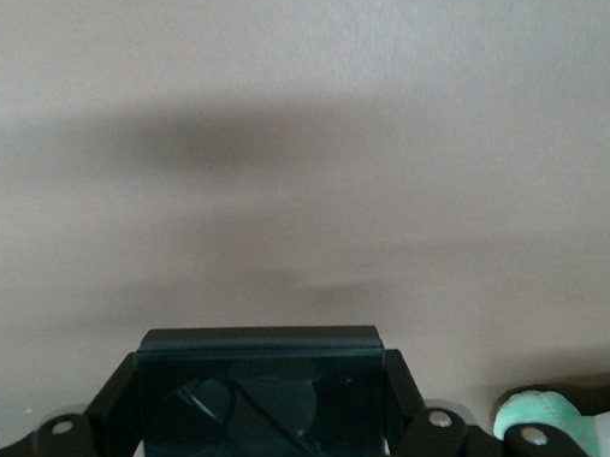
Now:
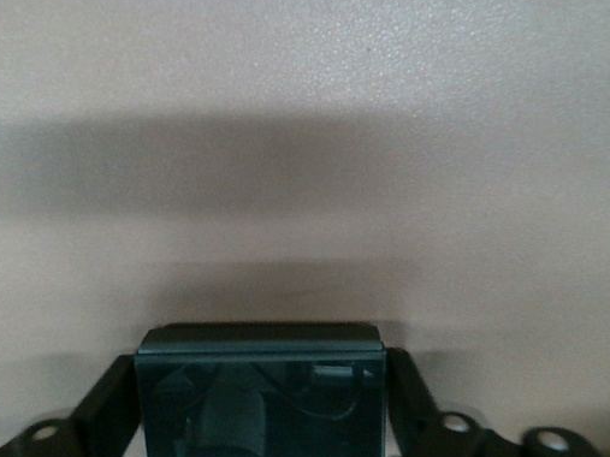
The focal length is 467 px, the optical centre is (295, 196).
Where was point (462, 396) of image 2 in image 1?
[459, 347]
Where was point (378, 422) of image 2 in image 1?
moved
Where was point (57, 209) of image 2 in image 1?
[193, 241]
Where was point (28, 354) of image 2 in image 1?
hidden
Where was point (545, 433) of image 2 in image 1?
on the gripper
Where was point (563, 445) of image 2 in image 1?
on the gripper
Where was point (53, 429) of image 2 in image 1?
on the gripper
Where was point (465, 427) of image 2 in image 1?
on the gripper
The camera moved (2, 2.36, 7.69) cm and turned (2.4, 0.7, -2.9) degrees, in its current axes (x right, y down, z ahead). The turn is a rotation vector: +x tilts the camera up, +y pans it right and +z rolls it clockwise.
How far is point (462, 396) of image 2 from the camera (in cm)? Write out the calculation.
In image 1: (459, 347)
Lens distortion: small
Without the rotation = (459, 347) rotated by (-2.4, -0.7, 2.9) degrees = (447, 376)
Parallax in y = 376 - 396 = -20 px
Pixels from centre = 376 - 196 = 180 px
Depth = (focal length · move down - pixels from centre · move ahead) / parallax = (467 · 2.36 - 180 · 7.69) / (-20) = (1102.12 - 1384.2) / (-20) = -282.08 / (-20) = 14.1 cm
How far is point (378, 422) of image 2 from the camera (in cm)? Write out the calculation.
In image 1: it moved, so can't triangulate
Depth by eye ≈ 13.3 cm
